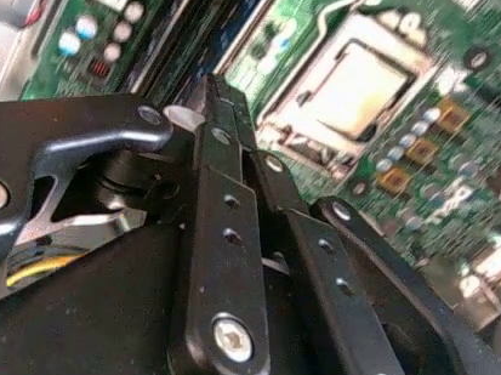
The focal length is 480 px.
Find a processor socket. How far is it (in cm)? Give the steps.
Pixel: (366, 73)
Edges: (292, 157), (397, 34)
Span in pixels = √((397 - 292)² + (157 - 34)²) = 162 px
Physical span ≈ 6.7 cm
Depth = focal length × physical span / span in pixels = 480 × 6.7 / 162 = 19.9 cm
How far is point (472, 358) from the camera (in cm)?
8.8
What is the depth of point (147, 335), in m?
0.068
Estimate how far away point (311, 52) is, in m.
0.194
